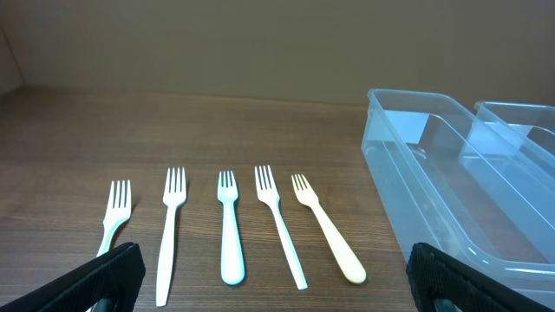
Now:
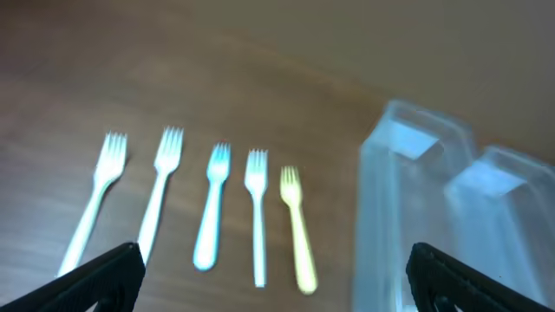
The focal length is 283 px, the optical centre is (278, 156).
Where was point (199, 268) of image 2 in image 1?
[230, 283]
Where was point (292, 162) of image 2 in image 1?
[299, 172]
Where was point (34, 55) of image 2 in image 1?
[38, 145]
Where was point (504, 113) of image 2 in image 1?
[481, 87]
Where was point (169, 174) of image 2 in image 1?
[178, 206]
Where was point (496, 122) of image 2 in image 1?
[479, 99]
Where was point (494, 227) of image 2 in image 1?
[529, 180]
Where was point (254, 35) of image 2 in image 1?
[234, 91]
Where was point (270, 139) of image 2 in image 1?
[272, 159]
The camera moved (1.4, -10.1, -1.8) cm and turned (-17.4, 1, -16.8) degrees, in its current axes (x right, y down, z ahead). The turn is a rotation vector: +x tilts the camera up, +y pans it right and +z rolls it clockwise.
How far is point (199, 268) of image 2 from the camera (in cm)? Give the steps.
In image 1: (230, 283)
Lens distortion: small
With the camera's turn undone = (230, 283) rotated by (17.4, -1, 16.8) degrees = (208, 173)
Shift in y = 173 − 268 = -95 px
Pixels from centre = 173 − 156 = 17 px
Depth = (focal length × move down − pixels from centre × move ahead) ÷ shift = (283 × (-10.1) − 17 × (-1.8)) ÷ (-95) = (-2858.3 − (-30.6)) ÷ (-95) = -2827.7 ÷ (-95) = 29.8 cm
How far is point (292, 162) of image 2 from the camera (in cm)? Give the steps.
In image 1: (299, 172)
Lens distortion: small
With the camera's turn undone = (299, 172) rotated by (17.4, -1, 16.8) degrees = (302, 91)
Shift in y = 91 − 162 = -71 px
Pixels from centre = 91 − 156 = -65 px
Depth = (focal length × move down − pixels from centre × move ahead) ÷ shift = (283 × (-10.1) − (-65) × (-1.8)) ÷ (-71) = (-2858.3 − 117) ÷ (-71) = -2975.3 ÷ (-71) = 41.9 cm
